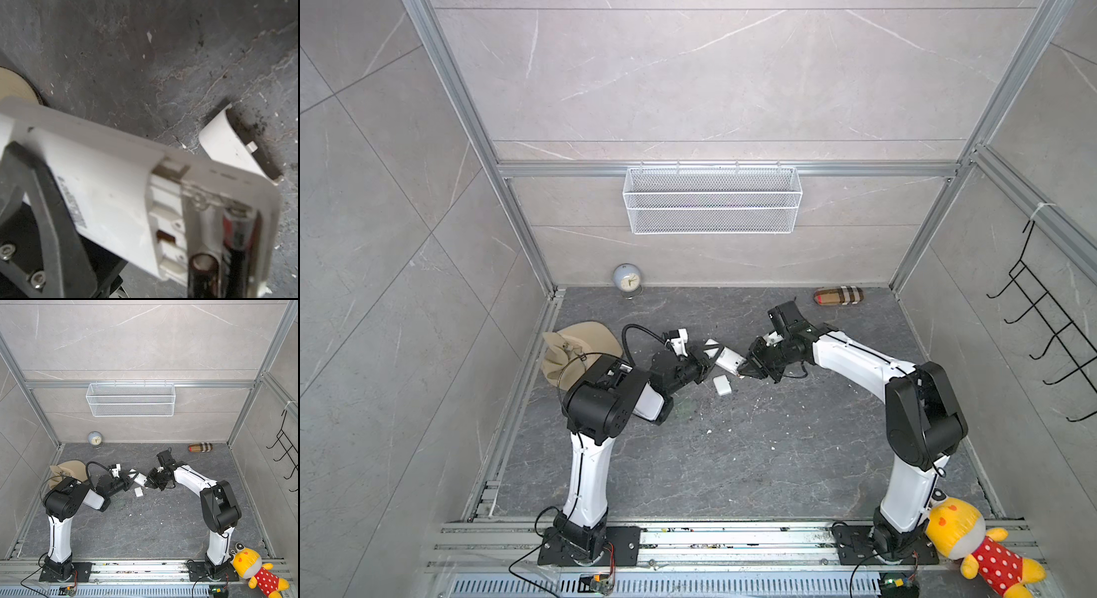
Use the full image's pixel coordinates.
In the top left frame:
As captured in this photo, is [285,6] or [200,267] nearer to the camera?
[200,267]

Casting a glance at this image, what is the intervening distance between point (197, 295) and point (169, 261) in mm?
17

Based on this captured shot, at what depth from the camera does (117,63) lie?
22.9 cm

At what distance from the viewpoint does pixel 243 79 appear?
0.144 m

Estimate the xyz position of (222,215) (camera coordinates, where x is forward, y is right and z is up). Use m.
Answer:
(0.069, 0.020, -0.017)

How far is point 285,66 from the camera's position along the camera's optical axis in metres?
0.122

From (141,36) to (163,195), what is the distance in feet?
0.469

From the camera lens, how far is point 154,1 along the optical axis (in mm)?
169

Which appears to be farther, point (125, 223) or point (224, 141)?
point (224, 141)

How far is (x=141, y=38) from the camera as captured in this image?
19.4cm

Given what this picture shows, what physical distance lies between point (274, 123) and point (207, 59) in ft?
0.174

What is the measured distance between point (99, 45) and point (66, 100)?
122mm

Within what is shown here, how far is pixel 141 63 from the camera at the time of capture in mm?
207

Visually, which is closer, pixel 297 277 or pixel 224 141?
pixel 224 141

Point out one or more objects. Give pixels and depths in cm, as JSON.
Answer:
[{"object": "white oblong plastic remote control", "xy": [103, 183], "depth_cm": 9.0}, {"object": "small white rectangular plastic cover", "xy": [229, 143], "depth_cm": 15.7}, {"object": "seated battery", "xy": [237, 237], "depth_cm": 6.8}]

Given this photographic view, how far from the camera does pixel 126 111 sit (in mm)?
257

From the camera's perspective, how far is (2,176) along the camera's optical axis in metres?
0.117

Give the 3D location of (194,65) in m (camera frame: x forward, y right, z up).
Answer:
(0.167, 0.029, 0.049)
